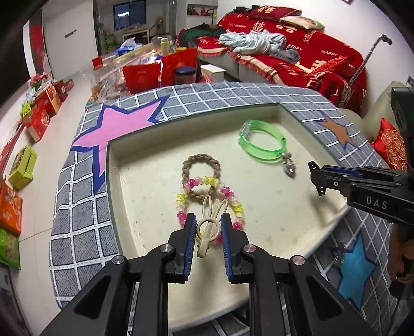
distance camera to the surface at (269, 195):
0.178 m.
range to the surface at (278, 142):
0.233 m.
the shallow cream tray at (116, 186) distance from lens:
0.161 m.
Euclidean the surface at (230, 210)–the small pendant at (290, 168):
0.104 m.
